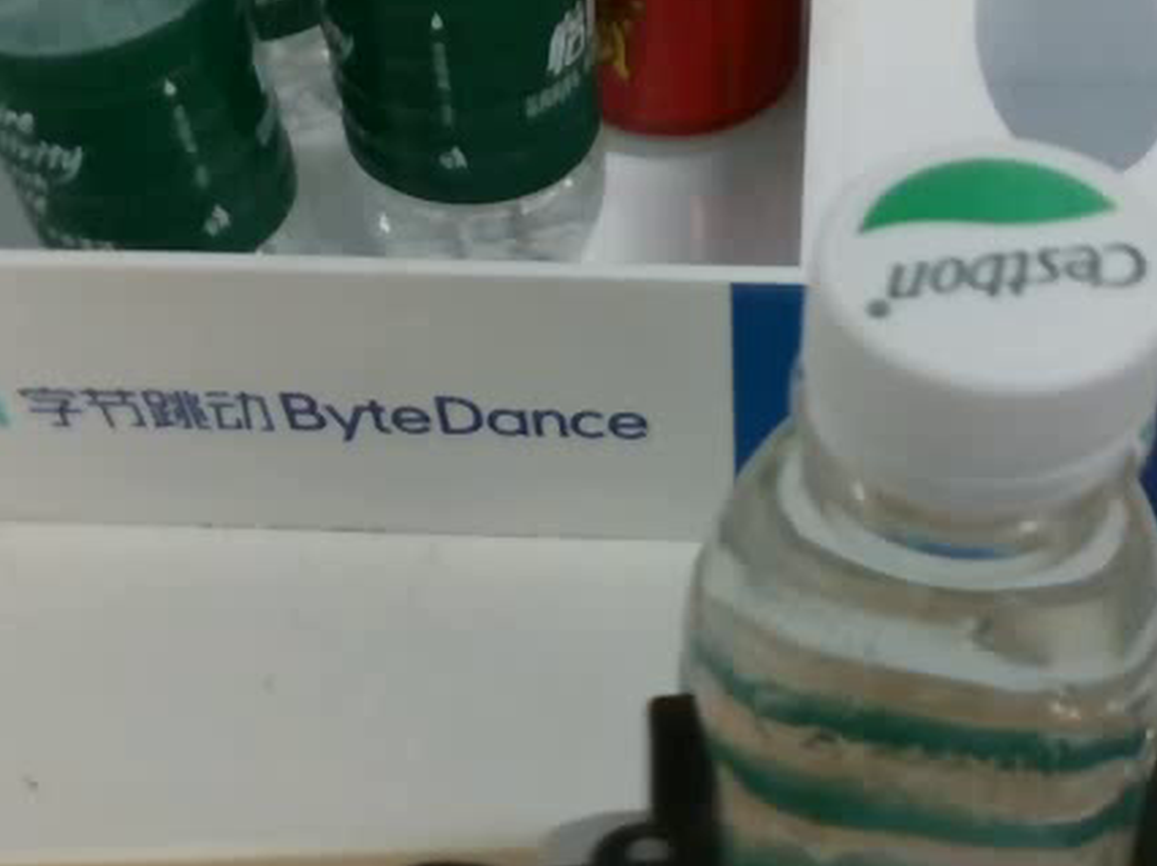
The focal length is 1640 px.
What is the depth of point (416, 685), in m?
0.34
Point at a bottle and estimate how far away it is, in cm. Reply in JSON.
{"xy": [463, 36], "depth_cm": 34.3}
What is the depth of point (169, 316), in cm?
31.9
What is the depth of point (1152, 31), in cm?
32.2
